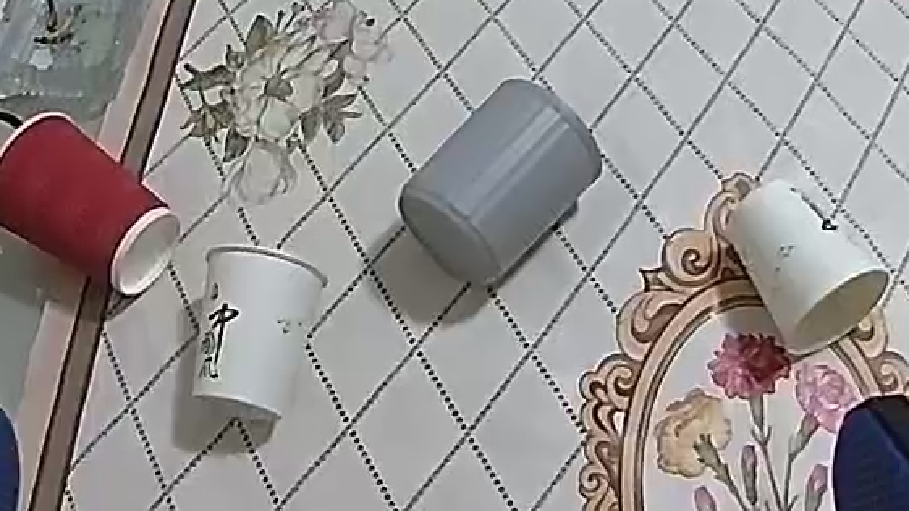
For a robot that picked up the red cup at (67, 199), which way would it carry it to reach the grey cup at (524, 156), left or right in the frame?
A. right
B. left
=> A.
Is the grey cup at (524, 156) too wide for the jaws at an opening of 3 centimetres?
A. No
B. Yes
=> B.
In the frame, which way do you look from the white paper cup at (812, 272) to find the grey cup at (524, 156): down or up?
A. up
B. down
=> A.
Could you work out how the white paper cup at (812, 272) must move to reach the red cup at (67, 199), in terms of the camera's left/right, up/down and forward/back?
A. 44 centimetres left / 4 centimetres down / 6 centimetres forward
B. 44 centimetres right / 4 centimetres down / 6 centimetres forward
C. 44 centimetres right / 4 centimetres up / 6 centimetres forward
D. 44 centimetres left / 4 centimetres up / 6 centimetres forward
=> D.
